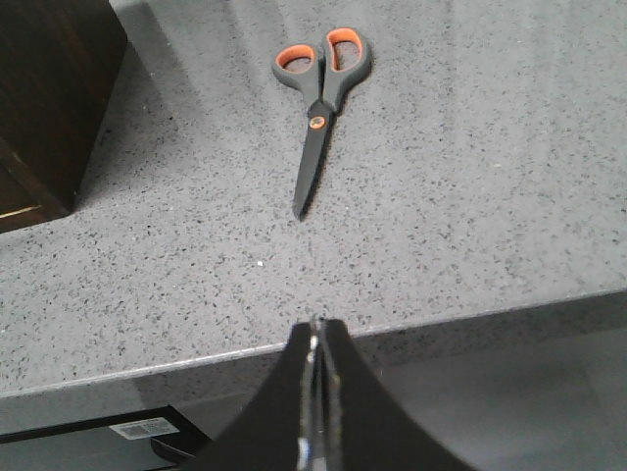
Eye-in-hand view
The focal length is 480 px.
(1) Let me know the depth of the point at (115,75). [meters] No need to be exact. Return JSON.
Solution: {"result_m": 0.44}
(2) How far does the point at (208,206) lie from the point of view of this shot? [meters] No need to be exact. Return JSON.
Solution: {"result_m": 0.31}
(3) Let me know the depth of the point at (320,254). [meters] No need to be exact. Return JSON.
Solution: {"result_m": 0.26}
(4) distance camera the point at (488,223)
[meters] No need to be exact. Return JSON.
Solution: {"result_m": 0.25}
(5) how far away is the point at (284,252) from the camera in this shot
[meters] No need to be exact. Return JSON.
Solution: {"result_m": 0.27}
(6) Estimate the camera's range to the point at (453,313). [meters] No need to be exact. Return JSON.
Solution: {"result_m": 0.22}
(7) Can you tell how far the point at (120,147) is from the camera? [meters] No need to be exact. Return JSON.
Solution: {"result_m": 0.37}
